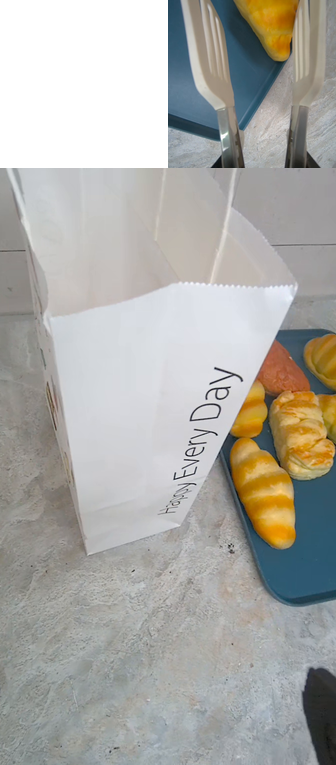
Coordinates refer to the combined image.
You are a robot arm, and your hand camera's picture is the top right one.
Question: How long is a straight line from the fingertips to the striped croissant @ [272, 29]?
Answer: 108 mm

